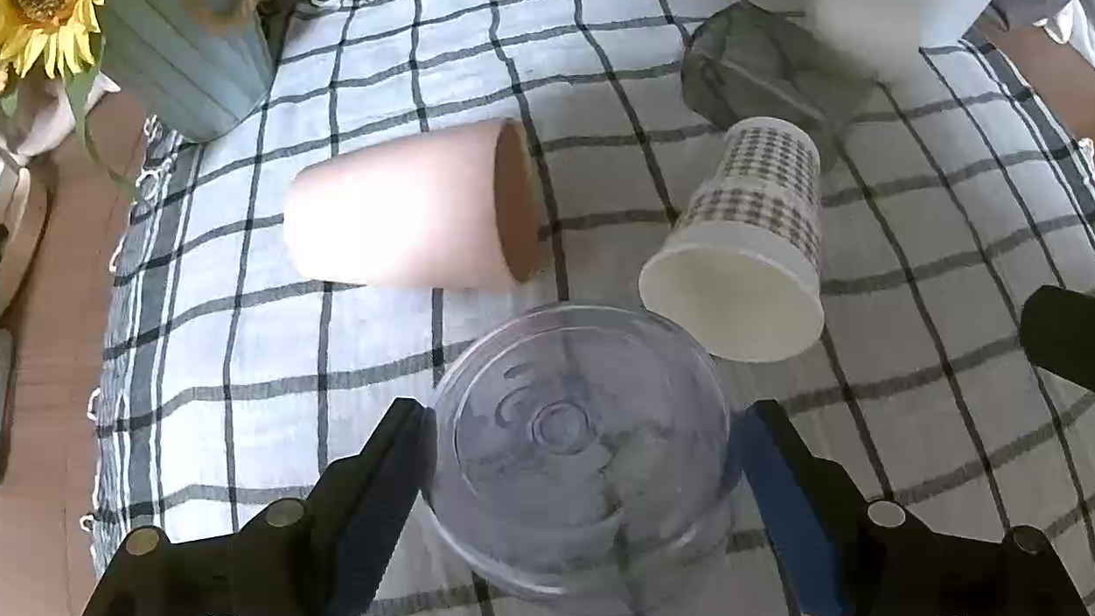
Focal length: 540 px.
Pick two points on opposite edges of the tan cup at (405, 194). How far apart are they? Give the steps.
Real span ≈ 6.1 cm
Edge pixels: (395, 140), (423, 286)
Span in pixels = √((423 − 395)² + (286 − 140)²) = 149 px
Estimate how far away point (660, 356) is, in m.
0.14
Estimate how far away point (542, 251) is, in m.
0.25
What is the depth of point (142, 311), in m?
0.25
